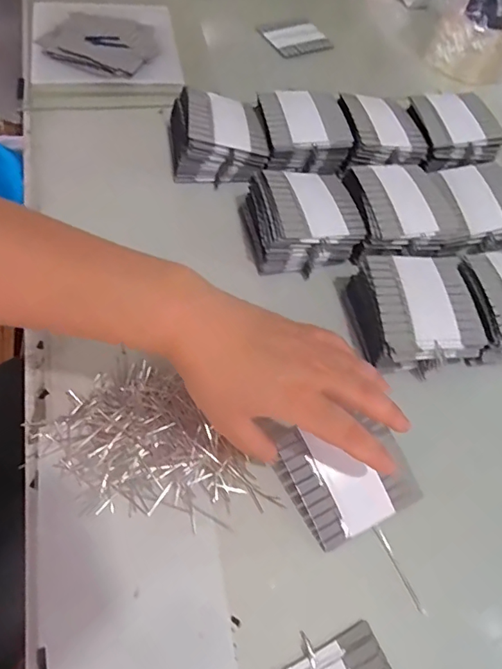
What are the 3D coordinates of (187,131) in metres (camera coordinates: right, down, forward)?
(-0.057, -0.181, 0.426)

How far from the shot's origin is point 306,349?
0.293 meters

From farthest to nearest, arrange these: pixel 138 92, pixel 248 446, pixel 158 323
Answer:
pixel 138 92, pixel 248 446, pixel 158 323

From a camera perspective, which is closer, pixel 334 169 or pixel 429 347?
pixel 429 347

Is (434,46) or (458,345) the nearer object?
(458,345)

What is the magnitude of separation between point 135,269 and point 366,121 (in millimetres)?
308

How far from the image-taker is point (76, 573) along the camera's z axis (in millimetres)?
290

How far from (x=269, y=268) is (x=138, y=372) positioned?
14.5 cm

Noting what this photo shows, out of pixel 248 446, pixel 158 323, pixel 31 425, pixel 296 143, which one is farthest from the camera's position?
pixel 296 143

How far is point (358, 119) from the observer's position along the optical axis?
453 millimetres

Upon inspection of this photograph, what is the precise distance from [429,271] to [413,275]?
0.047 feet

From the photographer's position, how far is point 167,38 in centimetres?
53.5

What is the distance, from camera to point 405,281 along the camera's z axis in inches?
14.59

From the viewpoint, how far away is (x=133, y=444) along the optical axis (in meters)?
0.325

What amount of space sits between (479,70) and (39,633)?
0.685 meters

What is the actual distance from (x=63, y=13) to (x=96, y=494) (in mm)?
535

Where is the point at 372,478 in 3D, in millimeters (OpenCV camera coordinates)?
(82, 97, 321)

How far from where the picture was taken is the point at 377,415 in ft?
0.970

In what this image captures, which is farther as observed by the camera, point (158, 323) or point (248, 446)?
point (248, 446)

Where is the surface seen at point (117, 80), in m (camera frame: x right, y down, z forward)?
(-0.141, -0.268, 0.502)

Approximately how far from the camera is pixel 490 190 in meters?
0.433

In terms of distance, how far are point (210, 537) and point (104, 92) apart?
44.8 cm

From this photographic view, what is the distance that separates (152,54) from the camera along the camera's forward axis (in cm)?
52.3
